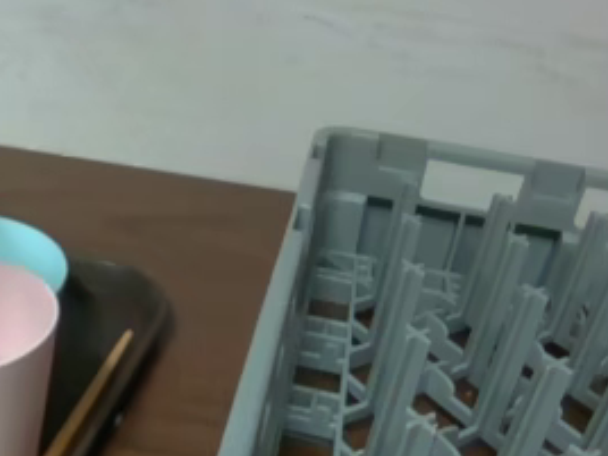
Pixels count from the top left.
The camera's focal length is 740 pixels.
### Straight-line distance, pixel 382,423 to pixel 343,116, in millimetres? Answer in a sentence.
The distance is about 335 mm.

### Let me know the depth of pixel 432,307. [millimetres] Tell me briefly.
Roughly 475 mm.

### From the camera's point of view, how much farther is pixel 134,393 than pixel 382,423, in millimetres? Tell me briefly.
47 mm more distance.

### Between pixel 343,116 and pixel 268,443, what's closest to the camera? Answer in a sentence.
The closer one is pixel 268,443.

